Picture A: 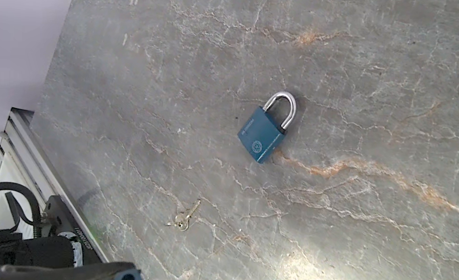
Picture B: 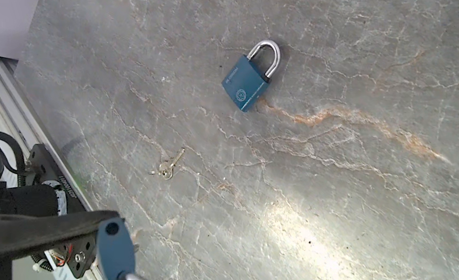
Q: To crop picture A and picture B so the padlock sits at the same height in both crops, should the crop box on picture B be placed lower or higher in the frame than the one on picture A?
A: Higher
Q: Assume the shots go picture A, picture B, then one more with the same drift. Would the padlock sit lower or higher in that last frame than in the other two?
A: Higher
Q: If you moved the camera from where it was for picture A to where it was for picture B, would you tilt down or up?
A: Down
